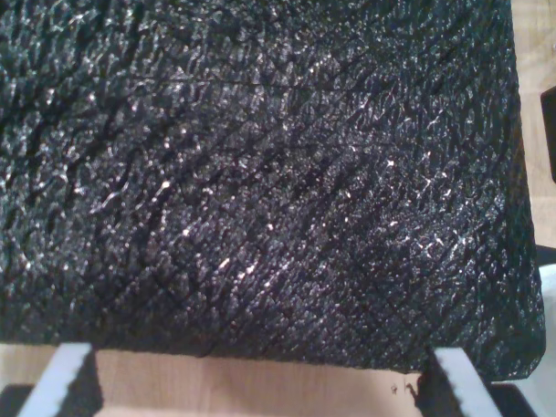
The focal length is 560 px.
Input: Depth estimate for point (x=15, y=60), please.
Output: 0.20 meters
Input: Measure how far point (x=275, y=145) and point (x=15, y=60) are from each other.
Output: 0.10 meters
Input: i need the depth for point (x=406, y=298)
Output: 0.22 meters
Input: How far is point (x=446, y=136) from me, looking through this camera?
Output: 0.25 meters
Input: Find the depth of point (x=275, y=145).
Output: 0.22 meters
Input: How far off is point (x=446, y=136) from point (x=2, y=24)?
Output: 0.19 meters
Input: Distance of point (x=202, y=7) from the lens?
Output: 0.23 meters
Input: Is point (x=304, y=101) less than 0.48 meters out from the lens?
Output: Yes
